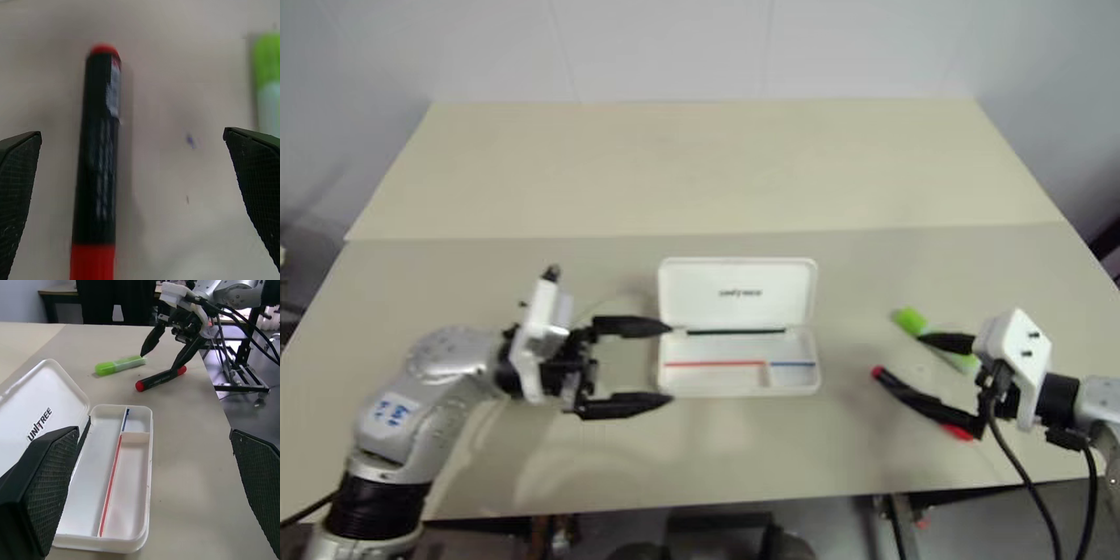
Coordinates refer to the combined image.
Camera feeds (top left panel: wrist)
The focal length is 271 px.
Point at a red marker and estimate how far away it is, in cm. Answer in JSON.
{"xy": [99, 157], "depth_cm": 13.1}
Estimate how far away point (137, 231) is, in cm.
14.0
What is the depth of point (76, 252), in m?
0.117
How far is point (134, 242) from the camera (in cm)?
12.5
